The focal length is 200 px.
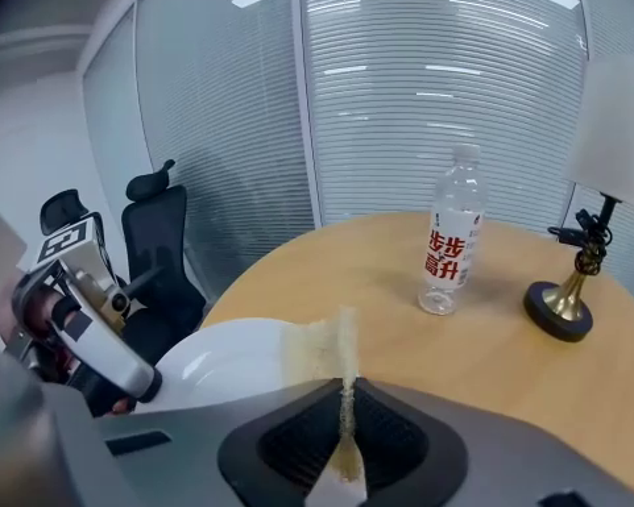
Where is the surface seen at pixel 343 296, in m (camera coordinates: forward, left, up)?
(0.321, -0.043, -0.072)

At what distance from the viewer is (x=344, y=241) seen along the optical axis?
51.7cm

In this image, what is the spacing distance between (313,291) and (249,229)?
80.6cm

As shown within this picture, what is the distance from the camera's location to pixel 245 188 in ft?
3.127

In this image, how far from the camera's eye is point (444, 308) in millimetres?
237

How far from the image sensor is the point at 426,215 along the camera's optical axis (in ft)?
2.093

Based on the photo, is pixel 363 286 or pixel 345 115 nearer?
pixel 363 286

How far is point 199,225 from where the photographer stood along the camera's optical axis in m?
1.182

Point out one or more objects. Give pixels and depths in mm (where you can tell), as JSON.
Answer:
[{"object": "plate", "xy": [216, 360], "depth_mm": 214}, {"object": "sponge", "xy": [324, 341]}]

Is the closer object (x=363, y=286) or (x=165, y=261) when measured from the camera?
(x=363, y=286)

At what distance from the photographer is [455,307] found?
0.239 metres

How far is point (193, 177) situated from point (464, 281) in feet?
4.261

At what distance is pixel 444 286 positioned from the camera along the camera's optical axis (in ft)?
0.716

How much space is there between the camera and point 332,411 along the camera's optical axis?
81 millimetres

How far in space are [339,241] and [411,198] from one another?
0.386 meters

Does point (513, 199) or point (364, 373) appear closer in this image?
point (364, 373)

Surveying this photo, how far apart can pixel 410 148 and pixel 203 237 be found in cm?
121.4

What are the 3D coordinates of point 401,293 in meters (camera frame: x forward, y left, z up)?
(0.303, -0.138, -0.064)
